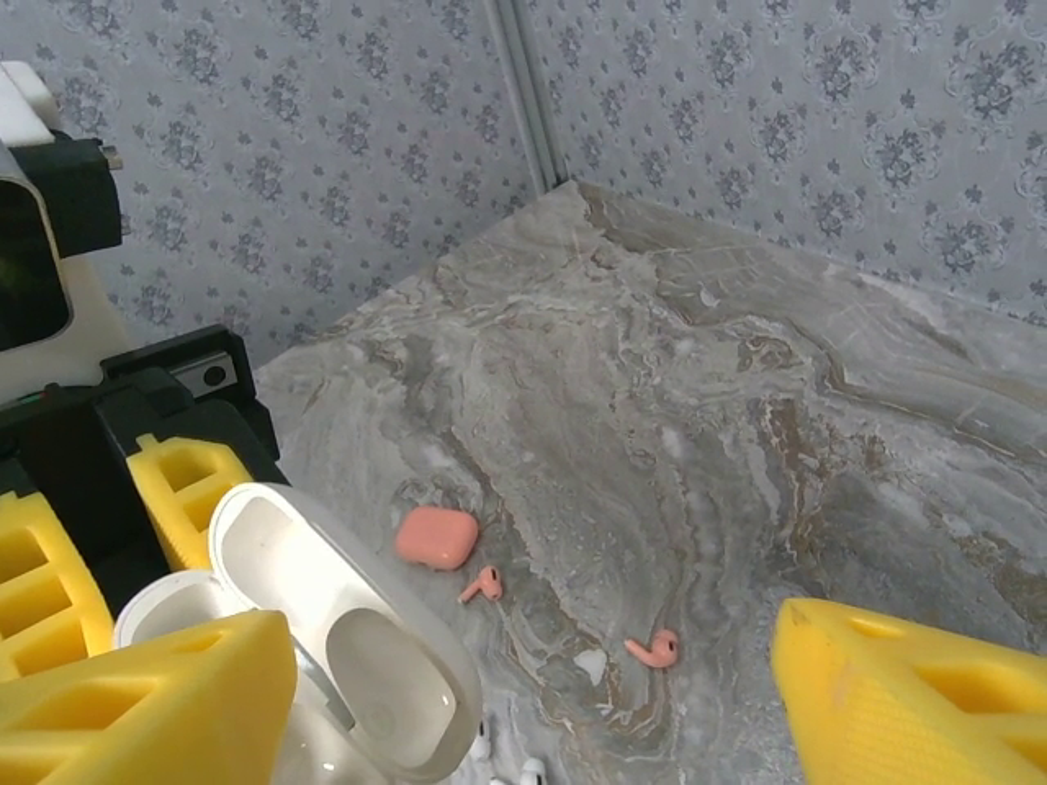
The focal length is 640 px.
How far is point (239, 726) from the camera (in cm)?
7.8
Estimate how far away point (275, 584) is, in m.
0.115
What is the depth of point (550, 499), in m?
0.479
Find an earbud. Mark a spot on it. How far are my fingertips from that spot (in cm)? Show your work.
Where the fingertips would meet: at (533, 634), depth ~ 9.4 cm
Earbud: at (663, 654), depth ~ 36.3 cm
Forward = object depth - fingertip depth = 36.3 - 9.4 = 26.9 cm
Right of the fingertips ~ 7.7 cm
Down from the fingertips ~ 11.5 cm
Distance = sqrt(forward**2 + right**2 + down**2) = sqrt(26.9**2 + 7.7**2 + 11.5**2) = 30.3 cm
